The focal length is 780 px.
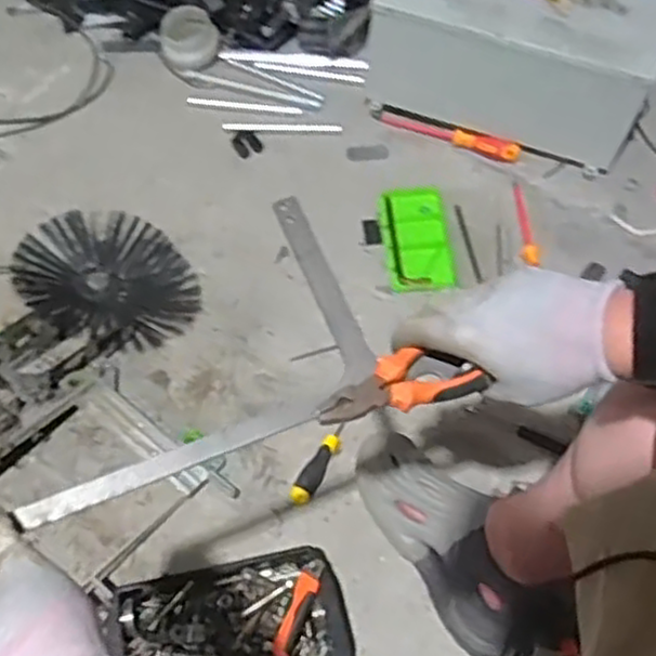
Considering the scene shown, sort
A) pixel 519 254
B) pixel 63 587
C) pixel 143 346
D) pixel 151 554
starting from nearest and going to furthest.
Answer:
pixel 63 587 → pixel 151 554 → pixel 143 346 → pixel 519 254

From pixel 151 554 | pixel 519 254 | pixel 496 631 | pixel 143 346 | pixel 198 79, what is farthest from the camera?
pixel 198 79

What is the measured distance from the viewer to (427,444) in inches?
40.65

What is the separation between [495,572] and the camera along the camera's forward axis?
2.799 feet

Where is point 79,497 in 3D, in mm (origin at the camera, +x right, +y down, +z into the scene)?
(-164, 112, 500)

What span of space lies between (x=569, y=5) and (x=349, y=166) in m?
0.417

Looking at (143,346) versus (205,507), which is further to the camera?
(143,346)

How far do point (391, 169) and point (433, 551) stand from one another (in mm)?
685

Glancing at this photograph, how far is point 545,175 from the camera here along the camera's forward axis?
135.1cm

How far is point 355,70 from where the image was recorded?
147.8 centimetres

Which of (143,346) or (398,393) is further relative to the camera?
(143,346)

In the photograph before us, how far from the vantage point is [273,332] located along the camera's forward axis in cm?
116.1

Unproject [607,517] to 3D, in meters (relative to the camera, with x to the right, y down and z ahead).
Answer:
(0.202, 0.139, 0.570)

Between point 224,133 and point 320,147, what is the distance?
0.170 meters

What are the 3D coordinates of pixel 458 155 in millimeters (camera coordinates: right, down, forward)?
(220, -292, 1369)

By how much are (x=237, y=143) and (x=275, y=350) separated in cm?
42.1

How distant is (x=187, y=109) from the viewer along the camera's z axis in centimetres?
140.5

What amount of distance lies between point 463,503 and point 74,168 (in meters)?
0.860

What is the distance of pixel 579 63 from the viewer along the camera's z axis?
1.209 metres

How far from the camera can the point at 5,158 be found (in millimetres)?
1324

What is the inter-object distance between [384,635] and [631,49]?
911 mm

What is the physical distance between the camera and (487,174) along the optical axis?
135.0cm

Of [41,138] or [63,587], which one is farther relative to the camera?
[41,138]
